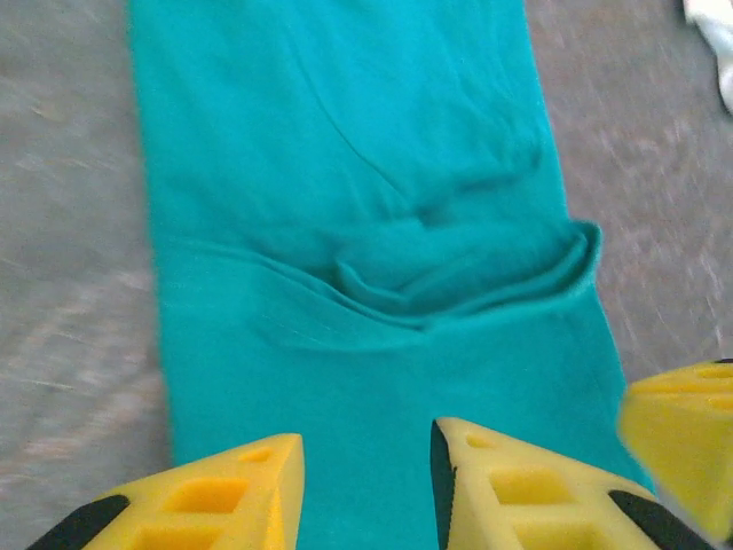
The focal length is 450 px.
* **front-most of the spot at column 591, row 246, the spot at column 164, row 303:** the spot at column 164, row 303
